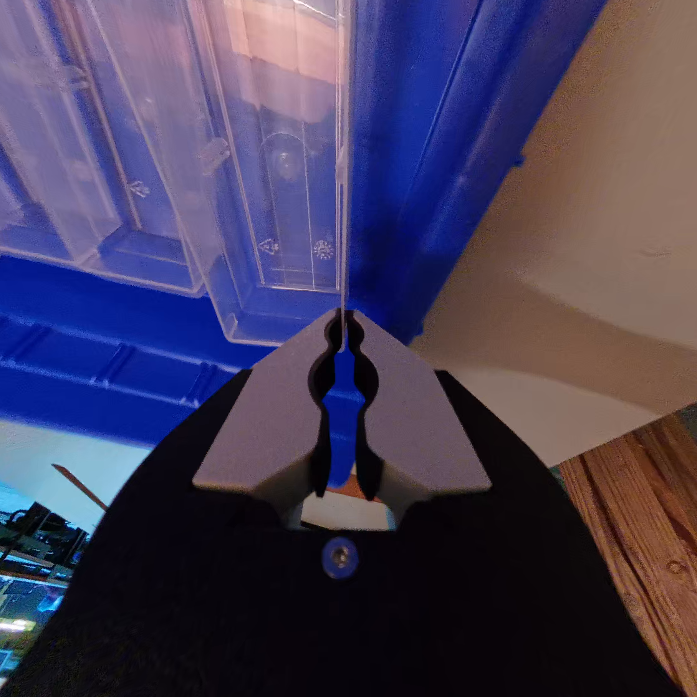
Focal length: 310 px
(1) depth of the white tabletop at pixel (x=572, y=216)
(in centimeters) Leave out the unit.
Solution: 14.6
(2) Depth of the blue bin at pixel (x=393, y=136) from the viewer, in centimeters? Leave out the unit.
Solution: 12.9
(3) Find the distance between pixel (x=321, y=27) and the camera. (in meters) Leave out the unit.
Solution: 0.107
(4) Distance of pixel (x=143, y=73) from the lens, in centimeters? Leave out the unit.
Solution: 11.7
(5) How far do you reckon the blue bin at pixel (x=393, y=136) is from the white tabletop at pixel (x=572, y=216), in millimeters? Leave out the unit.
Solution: 92
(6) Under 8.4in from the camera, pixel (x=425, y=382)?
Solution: yes
